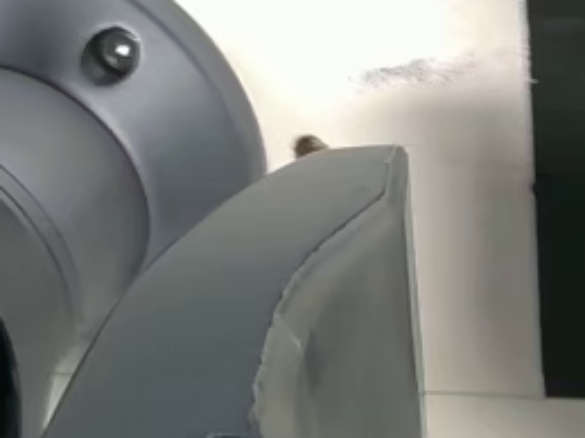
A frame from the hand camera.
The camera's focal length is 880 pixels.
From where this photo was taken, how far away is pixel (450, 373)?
Roughly 23.4 centimeters
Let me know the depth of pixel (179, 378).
Roughly 8.1 centimeters
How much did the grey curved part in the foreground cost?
I can't tell its price from the photo.
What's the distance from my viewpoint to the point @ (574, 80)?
Roughly 18.6 centimeters
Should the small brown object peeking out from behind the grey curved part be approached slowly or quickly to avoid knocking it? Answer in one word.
Slowly
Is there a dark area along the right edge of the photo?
Yes, there is.
